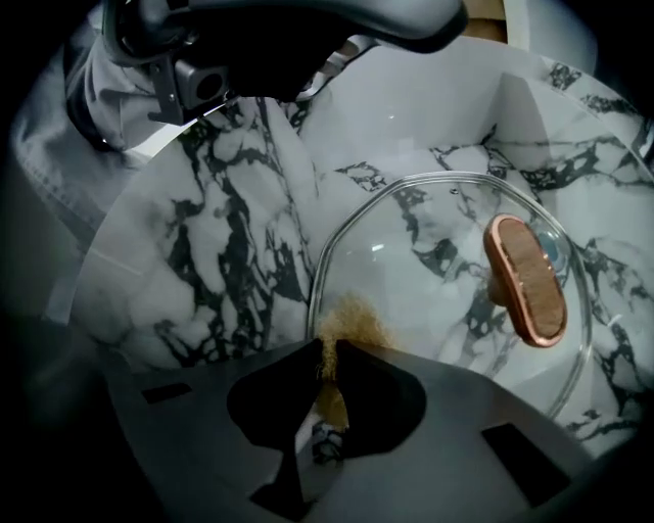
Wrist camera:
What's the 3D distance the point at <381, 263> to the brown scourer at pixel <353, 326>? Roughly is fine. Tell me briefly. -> About 7 cm, straight-line.
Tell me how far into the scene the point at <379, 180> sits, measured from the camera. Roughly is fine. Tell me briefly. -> Maybe 20 cm.
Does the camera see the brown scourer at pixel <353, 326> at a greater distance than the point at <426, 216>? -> no
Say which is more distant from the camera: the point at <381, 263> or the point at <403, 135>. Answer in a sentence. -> The point at <403, 135> sits farther back.
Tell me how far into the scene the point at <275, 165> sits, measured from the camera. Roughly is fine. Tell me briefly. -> Around 13 cm.
